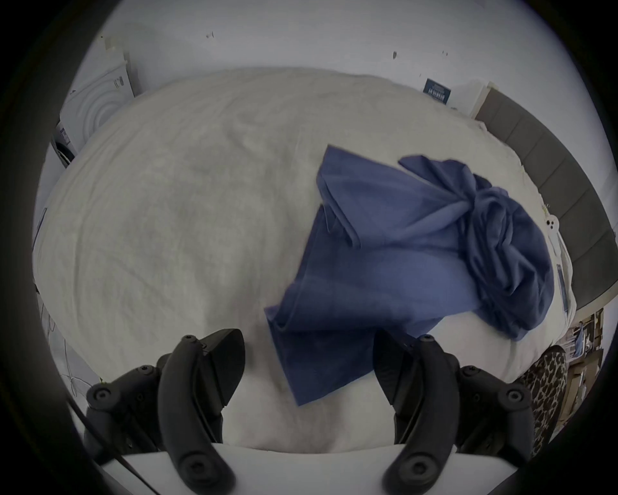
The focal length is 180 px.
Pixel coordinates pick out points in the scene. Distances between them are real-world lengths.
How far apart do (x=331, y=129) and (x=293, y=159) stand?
9.8 cm

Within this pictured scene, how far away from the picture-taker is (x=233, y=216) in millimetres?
148

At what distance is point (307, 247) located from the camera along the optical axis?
0.468 feet

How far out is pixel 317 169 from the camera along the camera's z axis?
0.185m

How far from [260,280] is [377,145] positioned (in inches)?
9.26

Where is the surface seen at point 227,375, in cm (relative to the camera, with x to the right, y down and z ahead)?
(-4.9, 7.6, 8.5)

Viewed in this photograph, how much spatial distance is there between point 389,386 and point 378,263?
103mm

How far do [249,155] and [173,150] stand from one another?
5.03 inches

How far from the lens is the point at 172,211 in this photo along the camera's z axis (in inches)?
5.66

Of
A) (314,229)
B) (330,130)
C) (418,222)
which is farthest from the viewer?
(330,130)

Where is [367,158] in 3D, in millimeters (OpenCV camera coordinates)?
(71, -111, 202)

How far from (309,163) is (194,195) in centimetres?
12.7

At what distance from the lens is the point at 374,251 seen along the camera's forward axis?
163 mm

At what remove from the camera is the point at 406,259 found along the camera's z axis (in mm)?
162

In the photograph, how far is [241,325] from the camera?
112mm

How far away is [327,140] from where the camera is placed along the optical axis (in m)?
0.215

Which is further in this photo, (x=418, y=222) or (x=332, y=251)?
(x=418, y=222)

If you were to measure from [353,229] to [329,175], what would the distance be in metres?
0.063

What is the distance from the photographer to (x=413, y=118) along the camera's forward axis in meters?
0.312

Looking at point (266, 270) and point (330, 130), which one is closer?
point (266, 270)

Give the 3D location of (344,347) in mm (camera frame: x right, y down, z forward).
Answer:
(27, 75, 124)

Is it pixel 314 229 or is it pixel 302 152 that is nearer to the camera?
pixel 314 229

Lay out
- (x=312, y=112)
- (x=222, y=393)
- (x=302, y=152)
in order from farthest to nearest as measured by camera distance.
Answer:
1. (x=312, y=112)
2. (x=302, y=152)
3. (x=222, y=393)
